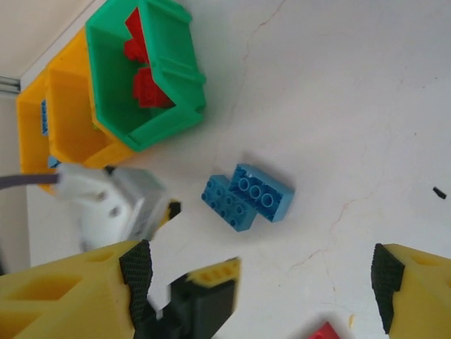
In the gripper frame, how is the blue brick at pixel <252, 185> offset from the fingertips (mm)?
left 8 mm; down 111 mm; forward 200 mm
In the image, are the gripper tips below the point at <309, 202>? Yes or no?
yes
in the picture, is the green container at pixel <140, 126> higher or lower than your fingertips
higher
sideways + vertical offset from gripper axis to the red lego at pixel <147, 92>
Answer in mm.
left 140 mm; down 51 mm
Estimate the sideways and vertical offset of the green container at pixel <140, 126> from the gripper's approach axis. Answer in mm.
left 161 mm; down 101 mm
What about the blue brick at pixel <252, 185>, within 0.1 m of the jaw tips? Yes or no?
no
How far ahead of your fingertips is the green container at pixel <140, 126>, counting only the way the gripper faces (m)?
0.320 m
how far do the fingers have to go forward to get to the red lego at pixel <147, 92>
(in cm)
31.1 cm
